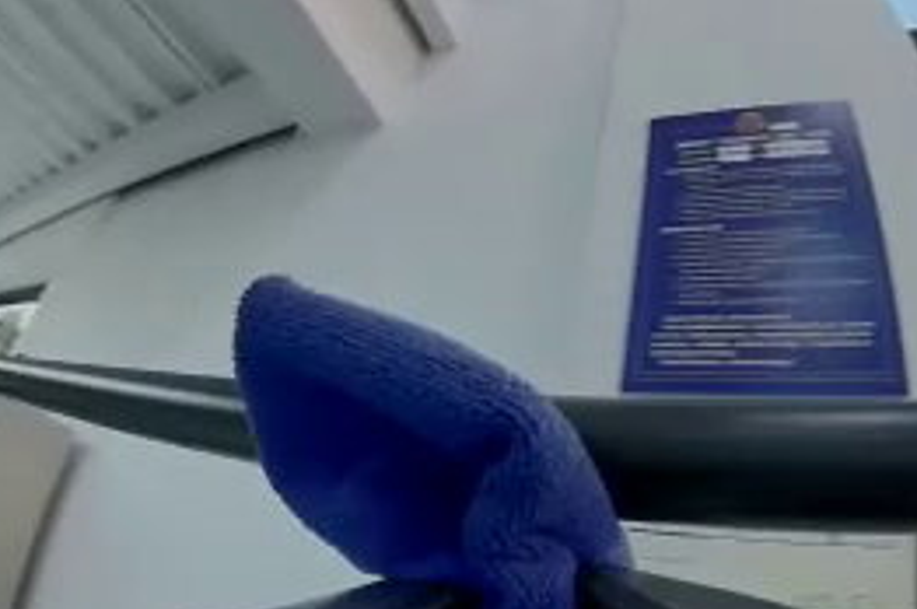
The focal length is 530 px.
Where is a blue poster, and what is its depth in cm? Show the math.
Pixel: (757, 253)
Edges: (638, 250), (883, 250)
Size in the image = 883 − 638 = 245 px
Actual size ≈ 28.6 cm
Depth = focal length × actual size ÷ size in the image = 530 × 28.6 ÷ 245 = 61.9 cm
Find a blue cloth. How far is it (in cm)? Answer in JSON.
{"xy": [421, 453], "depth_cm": 9.8}
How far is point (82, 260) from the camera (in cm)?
146.2
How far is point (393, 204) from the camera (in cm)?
91.4
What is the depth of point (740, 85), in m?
0.74
